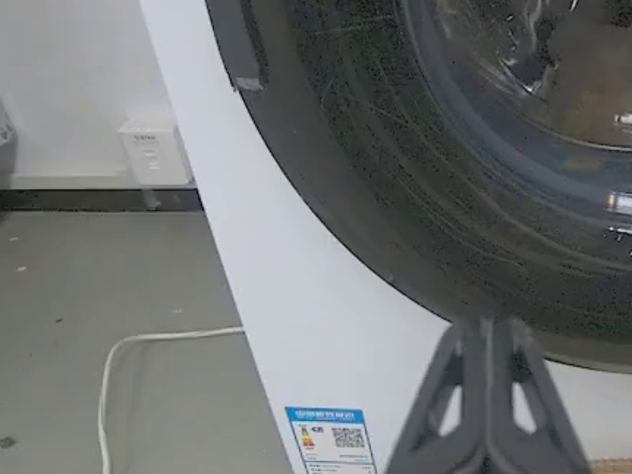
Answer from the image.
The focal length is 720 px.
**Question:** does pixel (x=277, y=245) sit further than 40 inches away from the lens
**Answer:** No.

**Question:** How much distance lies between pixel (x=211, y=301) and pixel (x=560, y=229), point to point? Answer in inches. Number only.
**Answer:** 26.7

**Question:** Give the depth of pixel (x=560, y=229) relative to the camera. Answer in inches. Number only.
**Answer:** 17.5

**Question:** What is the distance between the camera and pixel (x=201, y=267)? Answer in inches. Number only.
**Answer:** 44.2

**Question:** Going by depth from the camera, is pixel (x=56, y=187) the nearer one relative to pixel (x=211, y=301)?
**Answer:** No.

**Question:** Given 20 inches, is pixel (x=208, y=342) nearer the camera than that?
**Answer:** No.

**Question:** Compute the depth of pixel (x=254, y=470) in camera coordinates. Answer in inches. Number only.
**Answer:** 30.3

